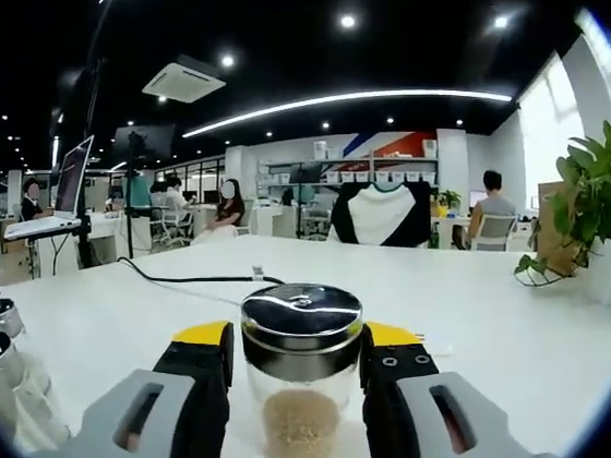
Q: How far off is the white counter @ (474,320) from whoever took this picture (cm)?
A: 24.8 centimetres
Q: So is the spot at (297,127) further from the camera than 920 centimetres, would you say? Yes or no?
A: No
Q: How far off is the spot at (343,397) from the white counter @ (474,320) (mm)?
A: 284 millimetres
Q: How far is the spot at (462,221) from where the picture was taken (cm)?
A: 191.6 centimetres
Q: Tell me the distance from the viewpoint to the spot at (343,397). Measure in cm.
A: 8.6 centimetres
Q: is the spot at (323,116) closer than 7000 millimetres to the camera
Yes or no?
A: Yes
